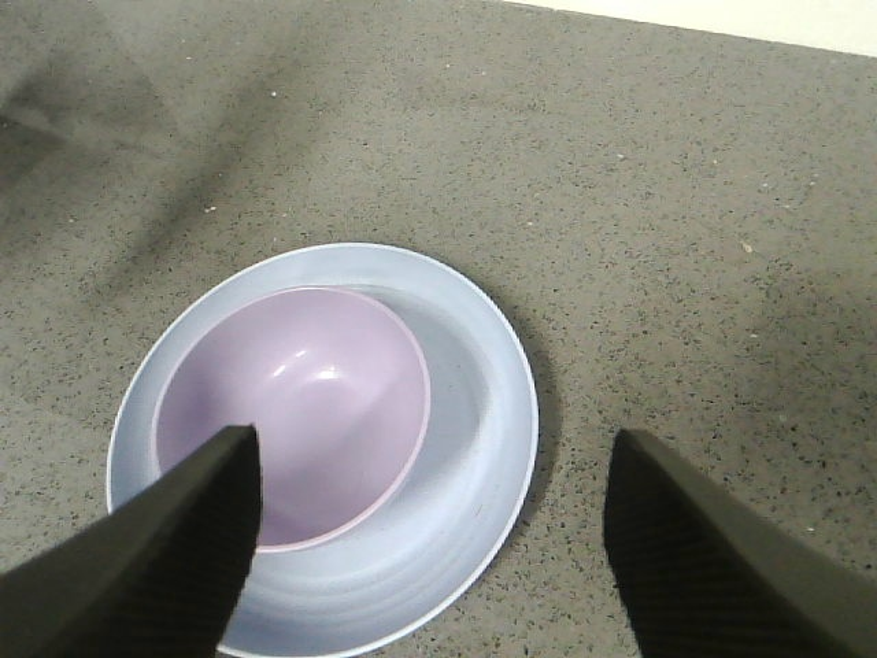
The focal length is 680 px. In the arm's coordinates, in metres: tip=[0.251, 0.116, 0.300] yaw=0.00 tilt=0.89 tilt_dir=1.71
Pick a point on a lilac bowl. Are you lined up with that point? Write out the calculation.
Lilac bowl: pixel (318, 366)
Going straight down, the gripper lands at: (506, 611)
Offset right in the image ≈ -0.100 m
Offset up in the image ≈ 0.123 m
Image right, in the arm's axes = (cos(yaw), sin(yaw)) = (cos(0.00), sin(0.00)) = (1.000, 0.000)
Image up, in the arm's axes = (-sin(yaw), cos(yaw)) = (0.000, 1.000)
Move = offset right × image right + offset up × image up = -0.100 × (1.000, 0.000) + 0.123 × (0.000, 1.000) = (-0.100, 0.123) m
Target = tip + move = (0.251, 0.116) + (-0.100, 0.123) = (0.151, 0.239) m
Length of the move = √((-0.100)² + 0.123²) = 0.159 m
Lined up (within 0.02 m)? 0.159 ≥ 0.02, so no
